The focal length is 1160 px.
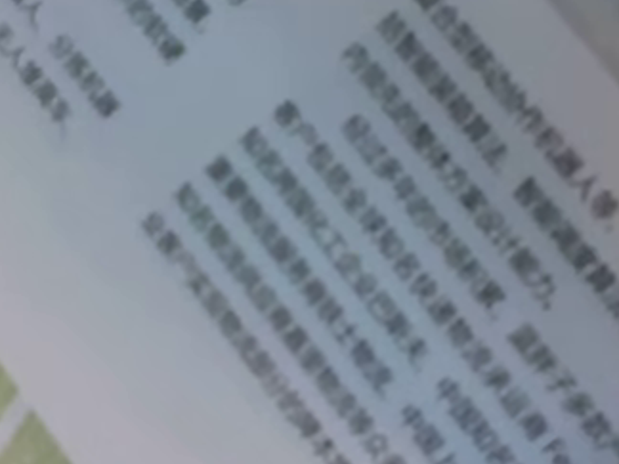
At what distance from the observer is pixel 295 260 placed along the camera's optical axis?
0.421 ft

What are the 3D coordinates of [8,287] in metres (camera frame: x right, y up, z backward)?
(-0.035, -0.006, -0.134)

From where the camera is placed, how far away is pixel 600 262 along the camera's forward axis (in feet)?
0.41

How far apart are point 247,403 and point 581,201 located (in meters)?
0.04

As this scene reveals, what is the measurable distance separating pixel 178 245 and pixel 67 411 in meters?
0.02

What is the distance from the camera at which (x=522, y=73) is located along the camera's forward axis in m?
0.12

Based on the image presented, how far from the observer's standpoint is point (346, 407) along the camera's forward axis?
0.13 meters

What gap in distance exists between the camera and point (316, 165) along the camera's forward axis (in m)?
0.13

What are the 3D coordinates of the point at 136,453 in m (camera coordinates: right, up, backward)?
(-0.020, -0.026, -0.133)

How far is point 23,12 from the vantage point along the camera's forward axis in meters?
0.13

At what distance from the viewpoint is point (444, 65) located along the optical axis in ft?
0.41

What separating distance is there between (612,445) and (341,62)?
4.8 cm

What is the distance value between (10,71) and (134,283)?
0.093 ft

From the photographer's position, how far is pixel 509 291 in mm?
125

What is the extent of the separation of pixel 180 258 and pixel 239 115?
17mm

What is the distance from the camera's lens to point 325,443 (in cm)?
12.9

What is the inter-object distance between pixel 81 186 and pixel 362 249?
0.108 ft

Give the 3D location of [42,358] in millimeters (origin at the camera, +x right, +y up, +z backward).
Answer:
(-31, -15, -134)
